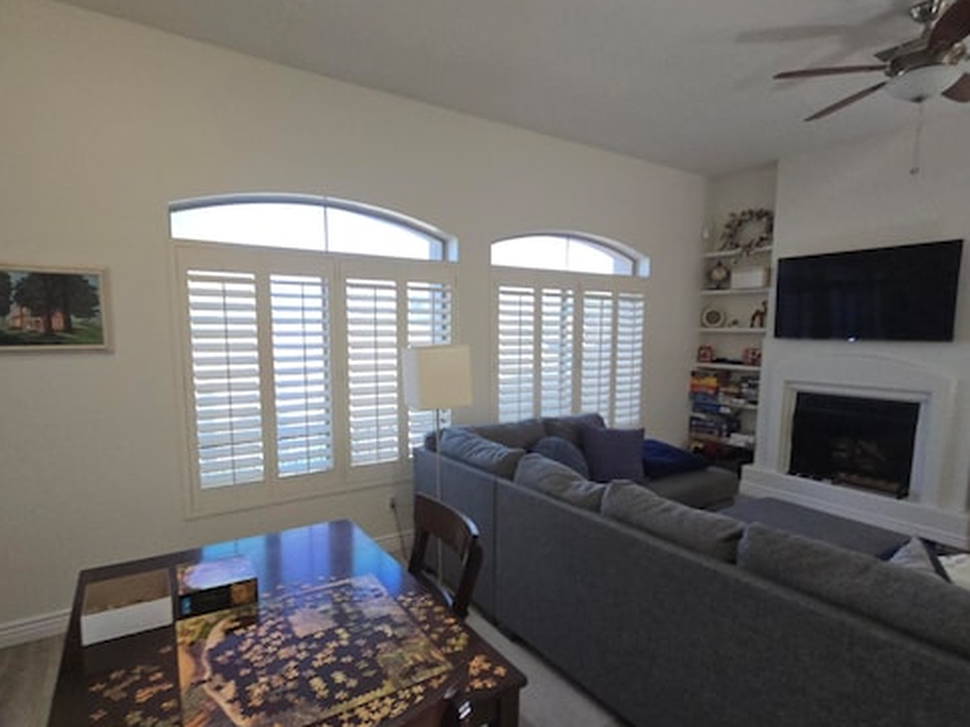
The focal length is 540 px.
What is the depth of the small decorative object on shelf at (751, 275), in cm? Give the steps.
Endpoints: (729, 276), (770, 276)
True size: about 38.4 cm
Size in the image = 770 - 729 = 41 px
Distance from the camera = focal length * true size / size in the image = 540 * 38.4 / 41 = 505.8 cm
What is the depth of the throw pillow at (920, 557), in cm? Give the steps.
Endpoints: (889, 557), (952, 580)
True size: about 22.1 cm
Size in the image = sqrt((952 - 889)^2 + (580 - 557)^2) = 67 px
Distance from the camera = focal length * true size / size in the image = 540 * 22.1 / 67 = 178.1 cm
